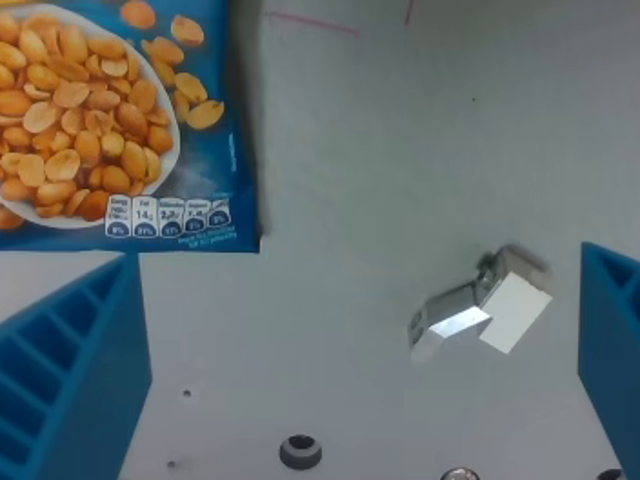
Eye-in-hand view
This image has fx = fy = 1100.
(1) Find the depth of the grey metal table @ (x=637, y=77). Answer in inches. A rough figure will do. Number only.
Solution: 21
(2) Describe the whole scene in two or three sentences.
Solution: A camera looks down on a pale grey surface, with blue gripper fingers at the left and right edges. A blue packet with a picture of nuts lies at the upper left, and a shiny metallic object with angular parts lies to the right. A small dark ring and a few other little items are near the bottom, and there are reddish line marks near the top.
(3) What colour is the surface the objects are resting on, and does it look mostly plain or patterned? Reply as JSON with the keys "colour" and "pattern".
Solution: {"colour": "grey", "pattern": "plain"}
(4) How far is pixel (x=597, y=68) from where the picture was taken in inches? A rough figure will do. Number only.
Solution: 21
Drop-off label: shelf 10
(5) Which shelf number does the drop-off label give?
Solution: Shelf 10
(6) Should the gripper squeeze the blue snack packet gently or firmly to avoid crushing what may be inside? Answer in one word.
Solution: Gently
